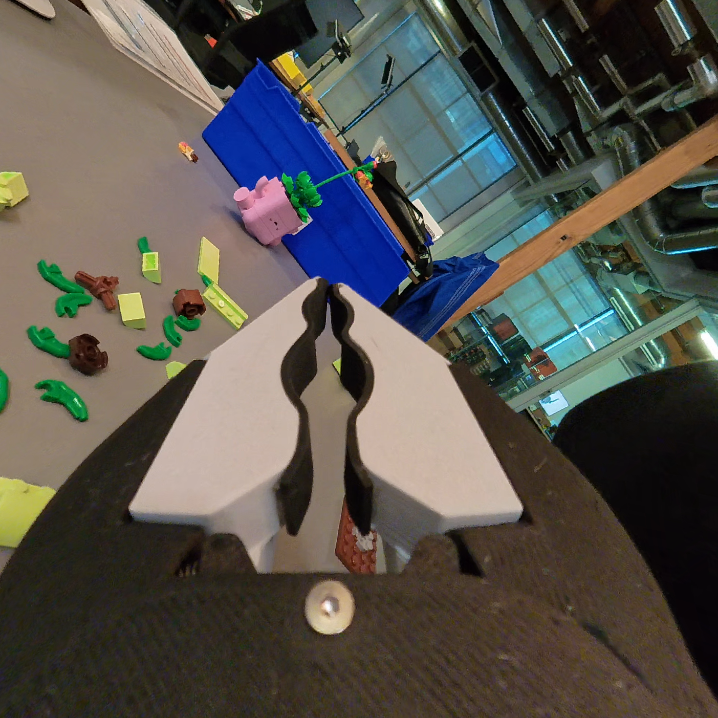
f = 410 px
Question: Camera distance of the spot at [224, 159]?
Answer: 44.8 cm.

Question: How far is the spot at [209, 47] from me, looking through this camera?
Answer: 196.4 cm.

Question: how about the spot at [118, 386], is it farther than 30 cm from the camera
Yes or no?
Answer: No.

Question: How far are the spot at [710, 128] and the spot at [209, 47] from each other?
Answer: 292.2 cm.

